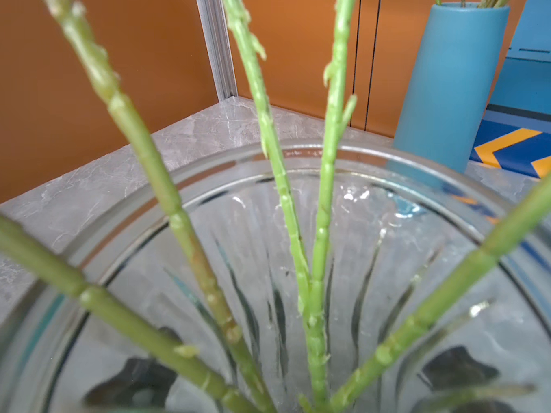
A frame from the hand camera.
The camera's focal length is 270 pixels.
Operator: Horizontal alignment with the blue vase requires moving which way, left or right?
A. right B. left
Robot: A
Operator: On the wrist camera, does the arm need to shift up or down to be pointed dead at the blue vase?
A. down B. up
Robot: B
Operator: Along the approach direction, how far must the gripper still advance to reach the blue vase?
A. 47.9 centimeters B. 23.7 centimeters
Robot: B
